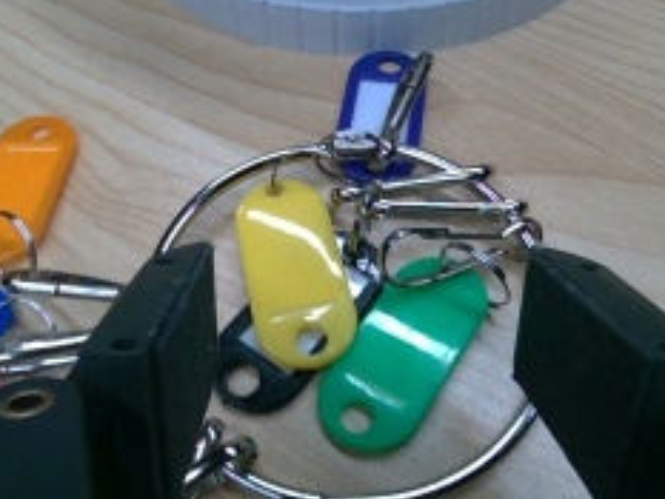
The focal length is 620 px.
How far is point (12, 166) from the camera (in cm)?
15.5
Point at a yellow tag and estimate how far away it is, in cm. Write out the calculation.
Pixel: (301, 300)
Opposite edges: (248, 288), (342, 262)
Apparent size = √((342 - 248)² + (288 - 262)²) = 98 px
Real size ≈ 2.1 cm
Depth = focal length × real size / apparent size = 620 × 2.1 / 98 = 13.3 cm
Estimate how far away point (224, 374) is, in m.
0.130
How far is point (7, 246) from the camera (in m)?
0.144
